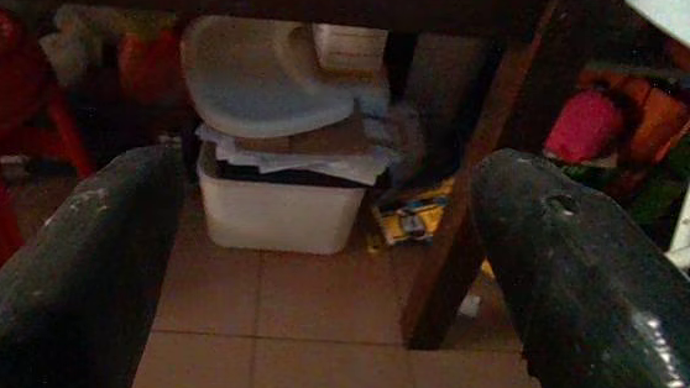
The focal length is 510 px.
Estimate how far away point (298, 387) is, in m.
0.815
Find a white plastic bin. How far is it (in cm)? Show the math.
Pixel: (257, 215)
Endpoints: (202, 190), (349, 233)
Size in the image = √((349 - 202)² + (233 - 190)²) = 153 px
Physical size ≈ 28.8 cm
Depth = focal length × physical size / size in the image = 510 × 28.8 / 153 = 96.0 cm
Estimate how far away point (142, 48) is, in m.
0.991
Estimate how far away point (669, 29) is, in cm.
41.1
